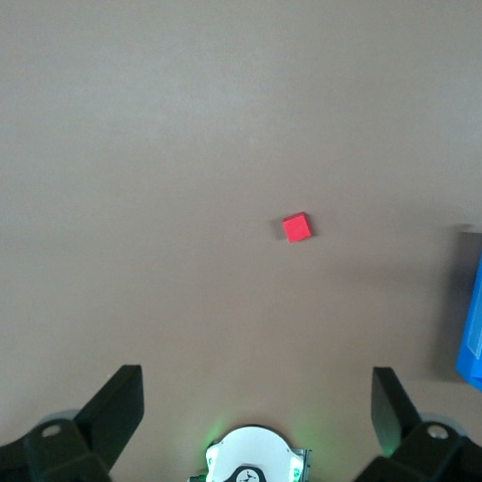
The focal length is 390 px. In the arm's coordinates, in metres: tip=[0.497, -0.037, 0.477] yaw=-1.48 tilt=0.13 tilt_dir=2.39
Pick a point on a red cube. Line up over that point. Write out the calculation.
Red cube: at (297, 228)
Going straight down, the gripper lands at: (303, 235)
Gap right in the picture ≈ -0.009 m
Gap up in the picture ≈ 0.011 m
Picture right, in the arm's axes = (cos(yaw), sin(yaw)) = (cos(-1.48), sin(-1.48)) = (0.091, -0.996)
Picture up, in the arm's axes = (-sin(yaw), cos(yaw)) = (0.996, 0.091)
Move = gap right × picture right + gap up × picture up = -0.009 × (0.091, -0.996) + 0.011 × (0.996, 0.091) = (0.010, 0.010) m
New position = tip + move = (0.497, -0.037) + (0.010, 0.010) = (0.507, -0.027) m
Length of the move = √(0.010² + 0.010²) = 0.014 m
Already lined up (within 0.02 m)? 0.014 < 0.02, so yes
